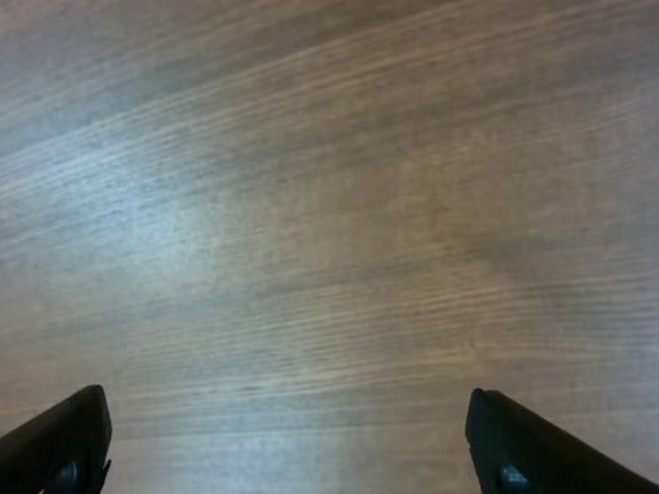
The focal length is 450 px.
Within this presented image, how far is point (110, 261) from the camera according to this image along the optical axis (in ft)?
0.725

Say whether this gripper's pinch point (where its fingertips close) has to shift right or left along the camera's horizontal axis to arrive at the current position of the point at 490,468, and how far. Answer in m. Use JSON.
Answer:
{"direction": "right", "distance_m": 0.038}

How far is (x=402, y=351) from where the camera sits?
8.02 inches

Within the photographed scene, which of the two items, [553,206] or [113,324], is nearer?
[553,206]

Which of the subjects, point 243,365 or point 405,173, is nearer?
point 405,173

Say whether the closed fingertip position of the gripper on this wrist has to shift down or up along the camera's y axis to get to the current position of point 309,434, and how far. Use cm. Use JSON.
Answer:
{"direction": "down", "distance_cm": 5.9}

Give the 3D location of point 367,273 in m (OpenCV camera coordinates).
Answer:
(0.016, 0.012, 0.198)

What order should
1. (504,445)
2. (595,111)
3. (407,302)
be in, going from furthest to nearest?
1. (407,302)
2. (595,111)
3. (504,445)

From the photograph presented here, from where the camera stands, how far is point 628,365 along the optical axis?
7.41 inches

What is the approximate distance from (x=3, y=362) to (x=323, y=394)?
0.194m

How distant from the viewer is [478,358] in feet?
0.651

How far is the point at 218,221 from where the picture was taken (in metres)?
0.206

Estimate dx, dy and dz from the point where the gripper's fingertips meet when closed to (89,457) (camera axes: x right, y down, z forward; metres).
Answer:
(-0.039, 0.006, -0.013)

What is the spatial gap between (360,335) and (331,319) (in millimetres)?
15

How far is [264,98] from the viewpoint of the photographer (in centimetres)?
18.9

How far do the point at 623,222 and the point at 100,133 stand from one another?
9.00 inches

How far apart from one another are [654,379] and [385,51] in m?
0.170

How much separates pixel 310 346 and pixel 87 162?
14.2cm

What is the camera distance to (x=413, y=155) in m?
0.184

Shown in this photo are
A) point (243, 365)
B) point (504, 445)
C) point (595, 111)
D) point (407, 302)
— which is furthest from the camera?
point (243, 365)

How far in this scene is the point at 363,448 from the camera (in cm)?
21.8

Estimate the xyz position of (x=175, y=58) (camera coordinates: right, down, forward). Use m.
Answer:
(-0.069, -0.084, 0.192)

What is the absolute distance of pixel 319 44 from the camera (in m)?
0.181

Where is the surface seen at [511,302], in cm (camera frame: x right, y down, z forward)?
(7.5, 2.3, 19.1)

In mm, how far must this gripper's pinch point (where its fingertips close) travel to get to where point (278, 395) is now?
133

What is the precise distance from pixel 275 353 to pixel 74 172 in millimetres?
135

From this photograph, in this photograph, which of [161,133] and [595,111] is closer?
[595,111]
